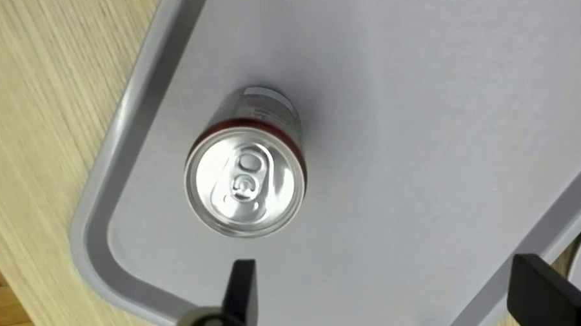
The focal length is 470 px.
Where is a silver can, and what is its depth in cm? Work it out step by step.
Position in the image: (246, 175)
Edges: (185, 170), (302, 156)
Size in the image = √((302 - 185)² + (170 - 156)²) = 118 px
Actual size ≈ 5.2 cm
Distance from the camera = focal length · actual size / size in the image = 470 · 5.2 / 118 = 20.7 cm
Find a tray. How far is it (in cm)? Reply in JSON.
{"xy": [489, 106], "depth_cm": 30.0}
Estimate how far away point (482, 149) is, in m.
0.312
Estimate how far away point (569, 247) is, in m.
0.343
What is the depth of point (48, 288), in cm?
35.9
